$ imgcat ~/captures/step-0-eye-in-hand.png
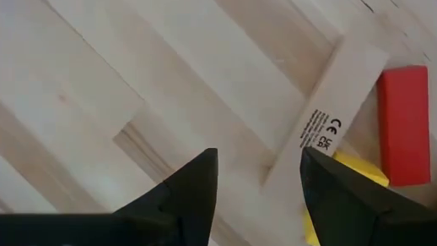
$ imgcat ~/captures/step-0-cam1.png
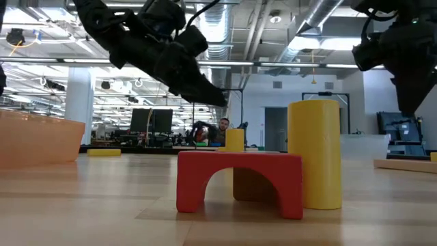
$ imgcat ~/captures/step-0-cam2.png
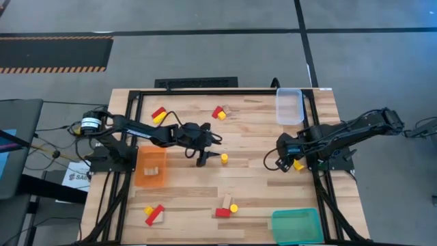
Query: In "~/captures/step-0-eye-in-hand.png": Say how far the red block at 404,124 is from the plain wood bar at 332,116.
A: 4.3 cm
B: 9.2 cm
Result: A
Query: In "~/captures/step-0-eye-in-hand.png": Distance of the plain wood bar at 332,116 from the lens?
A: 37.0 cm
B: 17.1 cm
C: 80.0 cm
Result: B
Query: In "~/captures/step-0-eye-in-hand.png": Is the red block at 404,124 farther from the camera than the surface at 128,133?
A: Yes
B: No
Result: B
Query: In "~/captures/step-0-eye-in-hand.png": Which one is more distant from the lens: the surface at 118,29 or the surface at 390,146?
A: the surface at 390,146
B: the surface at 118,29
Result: B
